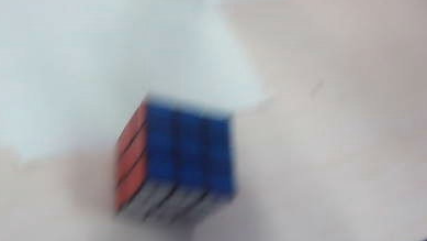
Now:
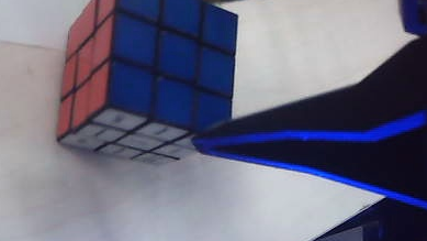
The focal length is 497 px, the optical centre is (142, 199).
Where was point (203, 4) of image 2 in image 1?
[208, 111]
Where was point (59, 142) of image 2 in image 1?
[118, 215]
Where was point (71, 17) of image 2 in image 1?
[121, 129]
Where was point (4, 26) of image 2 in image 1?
[76, 140]
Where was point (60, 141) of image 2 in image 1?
[119, 214]
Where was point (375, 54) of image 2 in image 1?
[370, 135]
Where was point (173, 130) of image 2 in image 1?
[193, 194]
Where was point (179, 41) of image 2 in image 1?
[192, 135]
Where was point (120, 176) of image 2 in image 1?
[162, 237]
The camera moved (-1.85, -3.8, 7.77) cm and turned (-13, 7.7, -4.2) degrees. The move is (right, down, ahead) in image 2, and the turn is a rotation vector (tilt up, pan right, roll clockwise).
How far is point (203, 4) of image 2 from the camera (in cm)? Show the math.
In image 1: (208, 111)
Lens distortion: small
Without the rotation = (208, 111) rotated by (13, -7.7, 4.2) degrees = (154, -8)
Shift in x = 154 − 203 = -49 px
Pixels from centre = 154 − 142 = 12 px
Depth = (focal length × move right − pixels from centre × move ahead) ÷ shift = (497 × (-1.85) − 12 × 7.77) ÷ (-49) = (-919.45 − 93.24) ÷ (-49) = -1012.69 ÷ (-49) = 20.7 cm
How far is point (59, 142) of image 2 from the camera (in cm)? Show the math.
In image 1: (118, 215)
Lens distortion: small
Without the rotation = (118, 215) rotated by (13, -7.7, 4.2) degrees = (52, 96)
Shift in y = 96 − 142 = -46 px
Pixels from centre = 96 − 199 = -103 px
Depth = (focal length × move down − pixels from centre × move ahead) ÷ shift = (497 × (-3.8) − (-103) × 7.77) ÷ (-46) = (-1888.6 − (-800.31)) ÷ (-46) = -1088.29 ÷ (-46) = 23.7 cm
